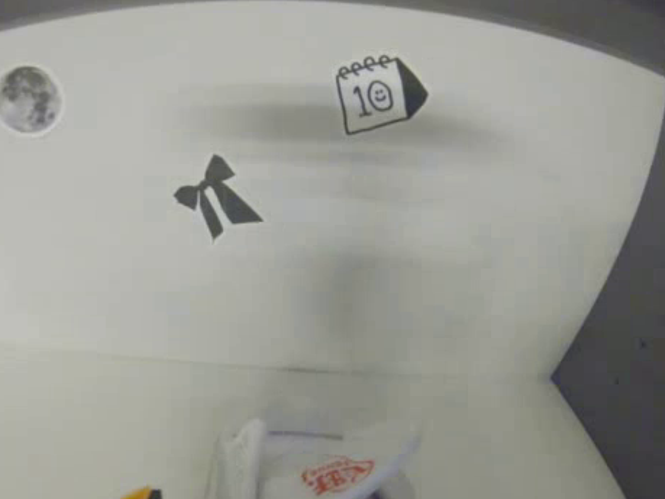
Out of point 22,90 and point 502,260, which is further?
point 502,260

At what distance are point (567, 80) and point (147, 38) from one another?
7.77 inches

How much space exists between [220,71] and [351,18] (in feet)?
0.21

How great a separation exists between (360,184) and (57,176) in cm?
15.4

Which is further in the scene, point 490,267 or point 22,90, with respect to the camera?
point 490,267

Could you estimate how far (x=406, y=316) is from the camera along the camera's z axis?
27.0 centimetres

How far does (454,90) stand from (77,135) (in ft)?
0.59

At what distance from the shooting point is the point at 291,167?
217 millimetres

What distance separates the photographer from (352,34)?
18.4cm

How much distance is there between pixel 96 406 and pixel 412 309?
0.20 metres

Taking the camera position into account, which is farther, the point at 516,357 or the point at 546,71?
the point at 516,357

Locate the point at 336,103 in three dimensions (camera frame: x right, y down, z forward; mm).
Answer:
(5, -75, 201)

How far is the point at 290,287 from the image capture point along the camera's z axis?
0.836 feet

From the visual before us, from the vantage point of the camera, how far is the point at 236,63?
0.615 feet

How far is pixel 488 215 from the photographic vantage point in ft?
0.77

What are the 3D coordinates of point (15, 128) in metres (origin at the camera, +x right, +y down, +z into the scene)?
(-0.155, -0.078, 0.190)

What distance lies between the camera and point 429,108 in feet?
0.67

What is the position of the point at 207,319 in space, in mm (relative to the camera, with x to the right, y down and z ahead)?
(-74, 47, 265)

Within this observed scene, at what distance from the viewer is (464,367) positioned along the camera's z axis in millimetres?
296

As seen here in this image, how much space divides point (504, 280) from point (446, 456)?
118 millimetres

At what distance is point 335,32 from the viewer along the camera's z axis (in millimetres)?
183
